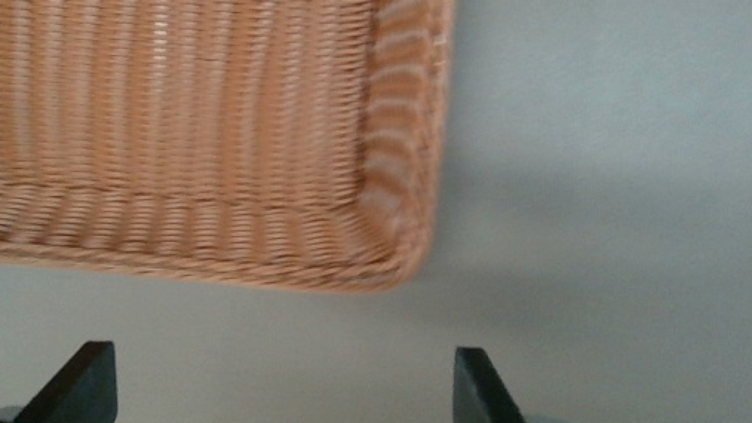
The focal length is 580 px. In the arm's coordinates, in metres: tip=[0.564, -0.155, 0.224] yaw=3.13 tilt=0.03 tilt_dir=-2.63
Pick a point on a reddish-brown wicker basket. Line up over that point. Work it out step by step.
Reddish-brown wicker basket: at (144, 49)
Spot straight below the gripper: (296, 239)
Gap right in the picture ~ -0.095 m
Gap up in the picture ~ 0.121 m
Picture right, in the arm's axes = (cos(yaw), sin(yaw)) = (cos(3.13), sin(3.13)) = (-1.000, 0.012)
Picture up, in the arm's axes = (-sin(yaw), cos(yaw)) = (-0.012, -1.000)
Move = gap right * picture right + gap up * picture up = -0.095 * (-1.000, 0.012) + 0.121 * (-0.012, -1.000) = (0.094, -0.122) m
Target = tip + move = (0.564, -0.155) + (0.094, -0.122) = (0.658, -0.277) m
Length of the move = sqrt(0.094**2 + (-0.122)**2) = 0.154 m
Lined up before the move (within 0.02 m)? 0.154 >= 0.02, so no
